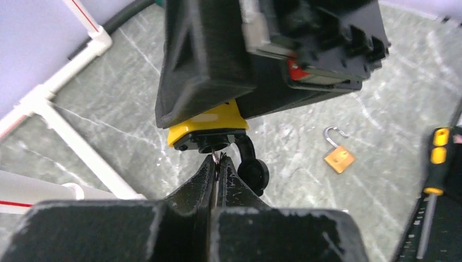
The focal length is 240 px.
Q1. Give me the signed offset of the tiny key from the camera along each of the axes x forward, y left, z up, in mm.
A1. (133, 8, -15)

